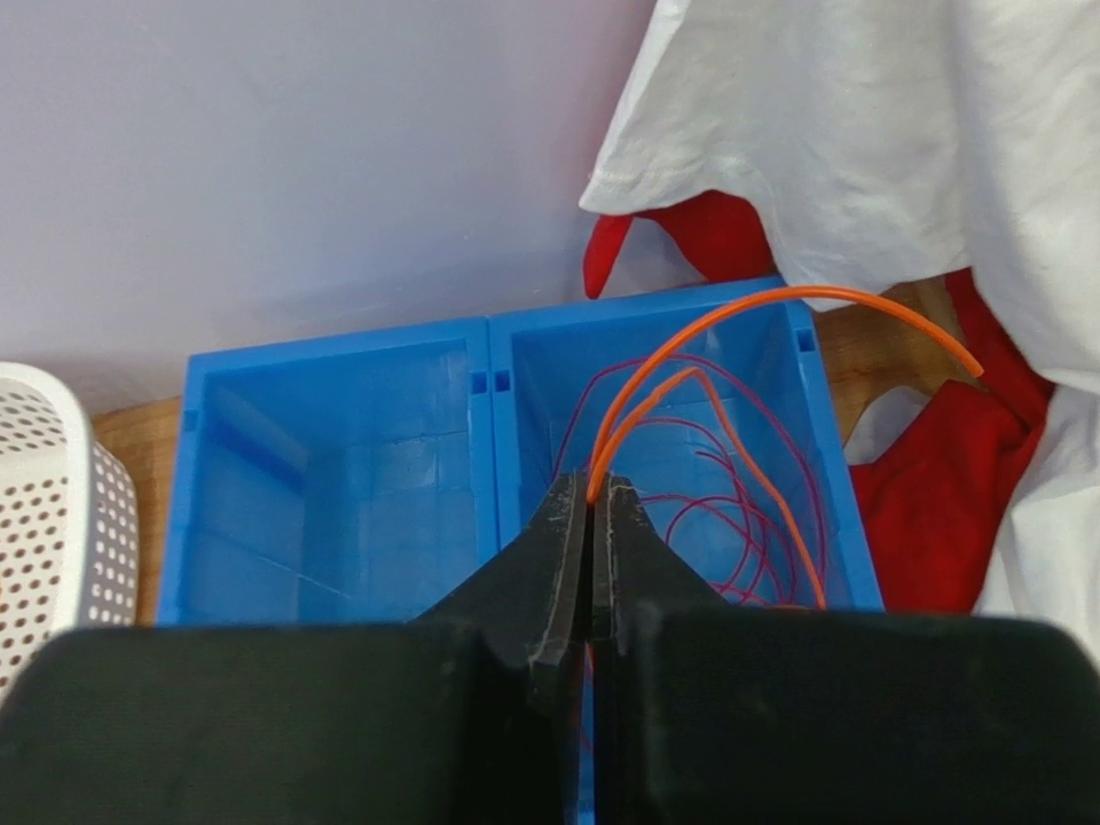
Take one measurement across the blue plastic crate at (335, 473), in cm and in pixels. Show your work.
True span ~ 15.0 cm
Opposite edges: (174, 483), (493, 466)
Apparent span = sqrt((493 - 174)**2 + (483 - 466)**2) = 319 px
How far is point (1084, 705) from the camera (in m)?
0.03
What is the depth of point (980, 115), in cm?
20.8
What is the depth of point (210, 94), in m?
0.29
